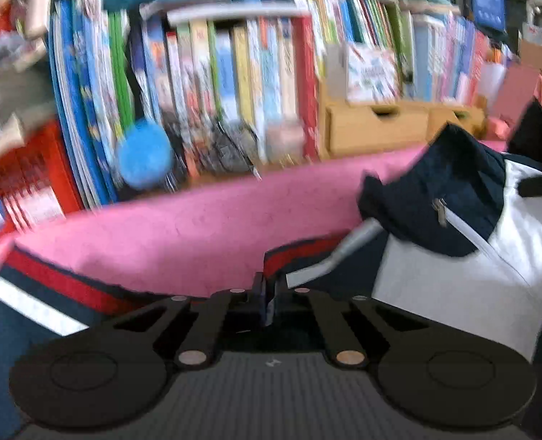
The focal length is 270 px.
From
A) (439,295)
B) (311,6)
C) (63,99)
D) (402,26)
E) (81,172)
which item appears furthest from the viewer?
(402,26)

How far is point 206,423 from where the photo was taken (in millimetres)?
39

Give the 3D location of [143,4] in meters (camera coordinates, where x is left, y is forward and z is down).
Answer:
(0.161, 0.225, -0.268)

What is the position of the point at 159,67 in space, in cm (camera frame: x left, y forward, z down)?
(14.1, 28.0, -19.1)

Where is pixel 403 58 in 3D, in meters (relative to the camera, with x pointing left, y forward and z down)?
(-0.262, 0.414, -0.318)

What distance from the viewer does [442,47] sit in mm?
376

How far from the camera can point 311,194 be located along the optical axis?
1.017ft

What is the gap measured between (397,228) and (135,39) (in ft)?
1.177

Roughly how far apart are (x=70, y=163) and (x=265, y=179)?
25.6cm

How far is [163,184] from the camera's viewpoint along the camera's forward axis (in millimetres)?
318

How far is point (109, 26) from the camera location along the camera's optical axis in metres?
0.213

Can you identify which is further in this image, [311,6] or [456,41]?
[456,41]

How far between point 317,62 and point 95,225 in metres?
0.364

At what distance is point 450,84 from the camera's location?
17.58 inches

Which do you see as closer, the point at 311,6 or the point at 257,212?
the point at 257,212

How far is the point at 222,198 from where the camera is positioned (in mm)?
312

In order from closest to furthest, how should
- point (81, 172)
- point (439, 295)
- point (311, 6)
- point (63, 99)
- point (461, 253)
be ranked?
1. point (439, 295)
2. point (461, 253)
3. point (63, 99)
4. point (81, 172)
5. point (311, 6)

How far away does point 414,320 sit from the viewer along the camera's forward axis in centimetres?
7.3

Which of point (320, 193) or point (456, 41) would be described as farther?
point (456, 41)

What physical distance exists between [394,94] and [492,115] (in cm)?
30.6

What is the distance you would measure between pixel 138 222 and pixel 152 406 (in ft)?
0.872

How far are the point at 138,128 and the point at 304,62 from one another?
0.792 feet

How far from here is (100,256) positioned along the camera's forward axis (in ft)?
0.742
